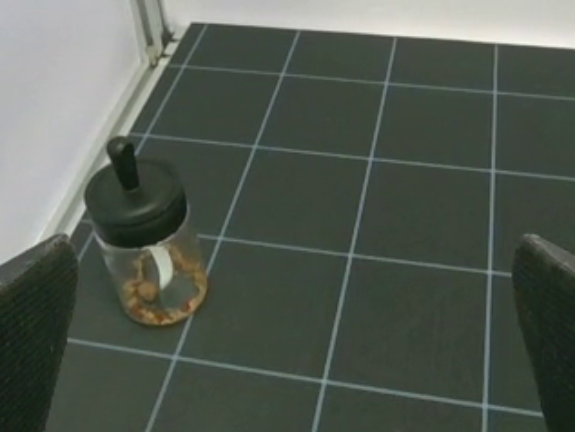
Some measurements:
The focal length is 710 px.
**Question:** Estimate the camera's range to the surface at column 307, row 129.
**Answer:** 646 millimeters

**Question:** Give me the range from the camera to the surface at column 341, row 222.
**Answer:** 567 millimeters

**Question:** depth of the surface at column 8, row 89
**Answer:** 559 millimeters

**Question:** At what distance from the camera does the surface at column 231, row 245 appear?
**Answer:** 559 millimeters

